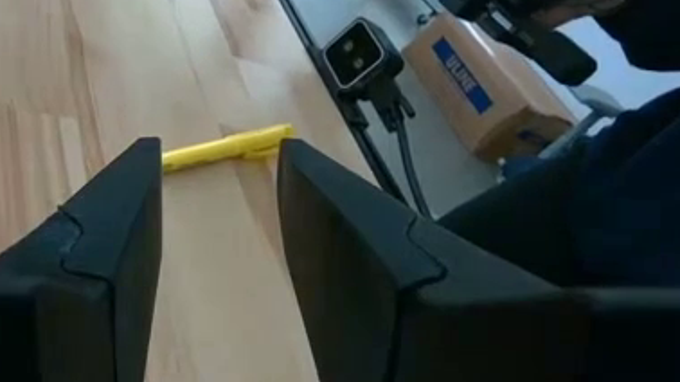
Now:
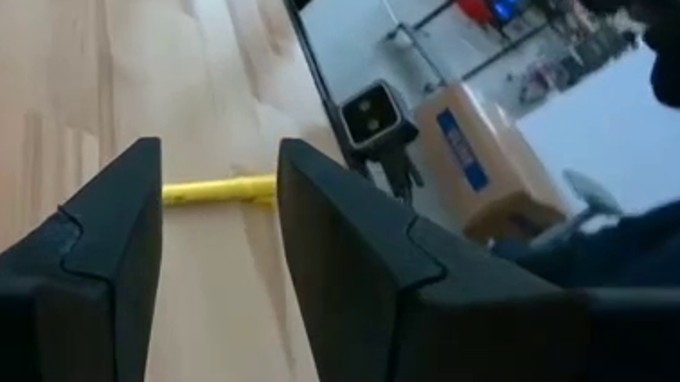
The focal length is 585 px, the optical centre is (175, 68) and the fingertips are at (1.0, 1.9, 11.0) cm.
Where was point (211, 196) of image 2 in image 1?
[201, 159]
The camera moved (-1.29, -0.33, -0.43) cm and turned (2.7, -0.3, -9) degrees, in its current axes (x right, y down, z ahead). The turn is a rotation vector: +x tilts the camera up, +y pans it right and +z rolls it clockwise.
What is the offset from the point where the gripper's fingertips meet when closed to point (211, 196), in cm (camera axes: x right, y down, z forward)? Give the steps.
Same point in image 1: (201, 159)
Lens distortion: small
Without the rotation = (201, 159) rotated by (-2.7, 0.3, 9) degrees = (187, 191)
Parallax in x = 187 - 211 = -24 px
Pixels from centre = 187 - 175 = 12 px
Depth = (focal length * move right - pixels from centre * move ahead) / parallax = (585 * (-1.29) - 12 * (-0.43)) / (-24) = (-754.65 - (-5.16)) / (-24) = -749.49 / (-24) = 31.2 cm
Right of the camera = (x - centre x) * depth / focal length = (211 - 175) * 31.2 / 585 = 1.9 cm
Down from the camera = (y - centre y) * depth / focal length = (196 - 68) * 31.2 / 585 = 6.8 cm
Offset = (right, down, depth) - fingertips = (1.9, 6.8, 31.2) - (1.0, 1.9, 11.0) = (0.9, 4.9, 20.2) cm
Between the fingers? no
